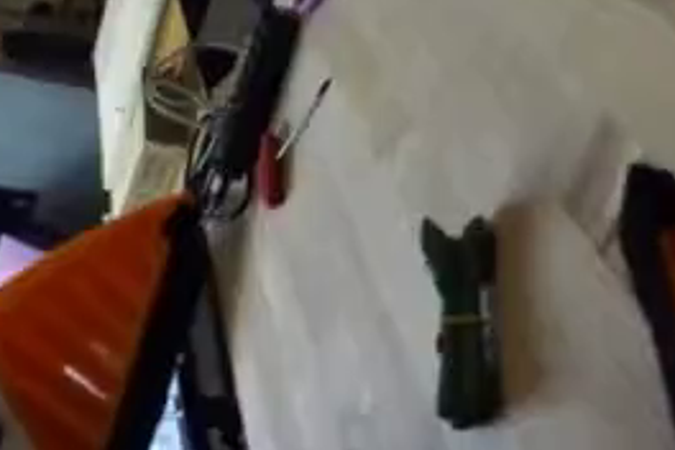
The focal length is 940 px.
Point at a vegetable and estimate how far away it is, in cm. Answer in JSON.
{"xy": [466, 320], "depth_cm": 44.4}
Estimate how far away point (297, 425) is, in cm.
65.9
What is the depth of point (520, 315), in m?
0.434
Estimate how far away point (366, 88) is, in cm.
66.7
